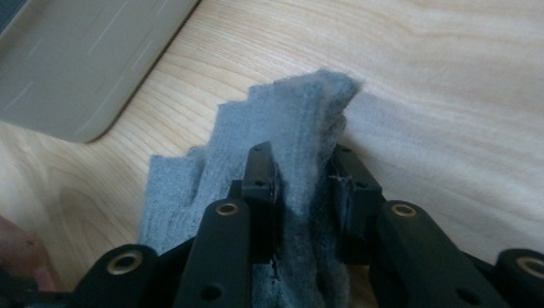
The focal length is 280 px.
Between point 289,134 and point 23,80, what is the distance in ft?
0.486

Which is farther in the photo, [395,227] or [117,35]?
[117,35]

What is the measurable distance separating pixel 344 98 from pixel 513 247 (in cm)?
7.1

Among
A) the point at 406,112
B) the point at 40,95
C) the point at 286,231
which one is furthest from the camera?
the point at 40,95

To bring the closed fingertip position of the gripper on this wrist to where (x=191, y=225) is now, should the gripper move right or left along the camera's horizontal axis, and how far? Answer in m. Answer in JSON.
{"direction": "left", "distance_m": 0.043}

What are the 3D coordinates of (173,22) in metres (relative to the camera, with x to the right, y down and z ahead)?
(-0.068, -0.091, 0.193)

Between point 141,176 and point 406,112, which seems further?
point 141,176

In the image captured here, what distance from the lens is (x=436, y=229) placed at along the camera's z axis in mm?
62

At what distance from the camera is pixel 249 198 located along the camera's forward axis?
0.075 metres

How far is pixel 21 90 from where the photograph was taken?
0.145 m

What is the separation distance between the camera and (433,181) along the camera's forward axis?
0.338 feet

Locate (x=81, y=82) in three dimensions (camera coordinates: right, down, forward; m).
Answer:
(-0.113, -0.042, 0.164)

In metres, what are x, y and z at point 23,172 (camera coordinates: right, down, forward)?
(-0.196, 0.015, 0.219)

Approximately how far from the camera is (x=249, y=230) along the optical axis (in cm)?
6.3

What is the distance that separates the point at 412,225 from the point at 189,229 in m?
0.088

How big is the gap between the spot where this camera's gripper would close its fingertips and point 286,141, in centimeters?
2.8

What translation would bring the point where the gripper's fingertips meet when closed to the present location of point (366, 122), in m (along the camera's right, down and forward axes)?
(0.032, -0.020, 0.009)

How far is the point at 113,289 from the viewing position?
0.051m

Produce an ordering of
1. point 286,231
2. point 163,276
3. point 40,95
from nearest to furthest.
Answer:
point 163,276 → point 286,231 → point 40,95

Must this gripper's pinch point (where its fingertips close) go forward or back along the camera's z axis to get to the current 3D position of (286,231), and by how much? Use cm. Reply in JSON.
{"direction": "back", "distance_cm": 3.0}

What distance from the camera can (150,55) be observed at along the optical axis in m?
0.190

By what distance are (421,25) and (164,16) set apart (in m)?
0.156

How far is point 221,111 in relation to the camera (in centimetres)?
14.2

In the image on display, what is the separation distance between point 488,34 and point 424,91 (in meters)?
0.035

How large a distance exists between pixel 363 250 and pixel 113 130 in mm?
182

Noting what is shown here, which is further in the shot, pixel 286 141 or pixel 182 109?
pixel 182 109

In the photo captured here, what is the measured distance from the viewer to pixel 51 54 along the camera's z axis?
146 millimetres
